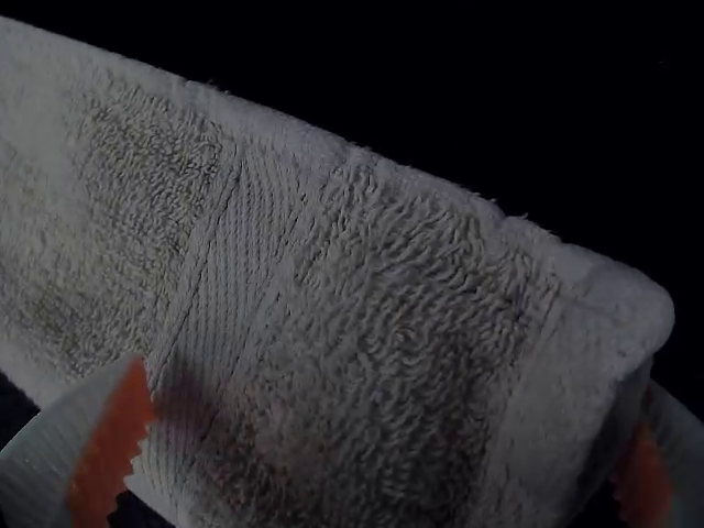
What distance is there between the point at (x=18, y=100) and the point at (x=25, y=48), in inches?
0.7 in

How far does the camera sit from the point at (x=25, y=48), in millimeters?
148 mm

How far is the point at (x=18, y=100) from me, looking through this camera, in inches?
5.8 in

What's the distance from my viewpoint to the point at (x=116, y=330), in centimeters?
13.1 cm

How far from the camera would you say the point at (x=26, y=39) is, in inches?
5.8 in

